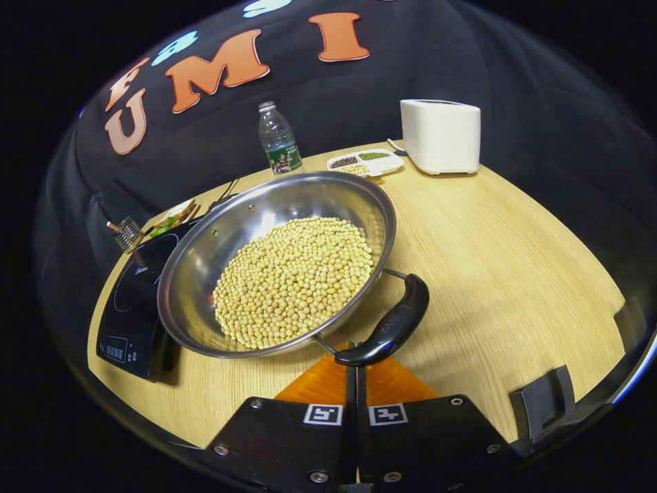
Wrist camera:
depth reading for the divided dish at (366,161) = 43 centimeters
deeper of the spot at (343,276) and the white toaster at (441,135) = The white toaster at (441,135)
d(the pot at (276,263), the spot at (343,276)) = 8 centimeters
